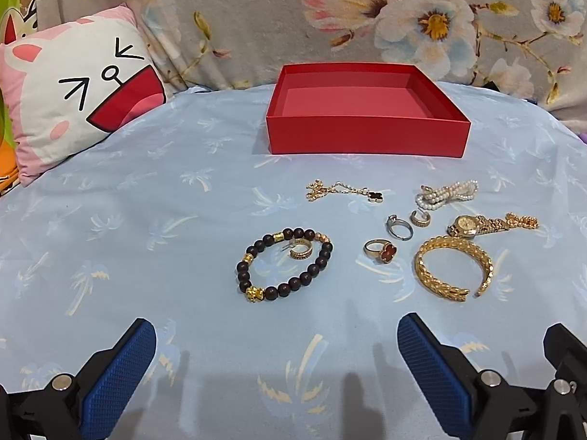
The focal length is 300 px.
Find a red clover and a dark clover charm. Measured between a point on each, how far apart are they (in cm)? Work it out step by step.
Red clover: pixel (381, 249), depth ≈ 20.5 cm
Dark clover charm: pixel (347, 193), depth ≈ 26.4 cm
Offset in the image plane ≈ 4.9 cm
Depth offset = 26.4 - 20.5 = 5.9 cm
Distance = √(offset in the image plane² + depth offset²) = √(4.9² + 5.9²) = 7.7 cm
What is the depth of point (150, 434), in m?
0.116
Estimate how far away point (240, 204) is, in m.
0.266
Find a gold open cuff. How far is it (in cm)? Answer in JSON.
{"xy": [453, 266], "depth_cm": 18.2}
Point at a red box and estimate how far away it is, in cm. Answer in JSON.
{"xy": [368, 138], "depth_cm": 31.0}
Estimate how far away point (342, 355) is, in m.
0.145
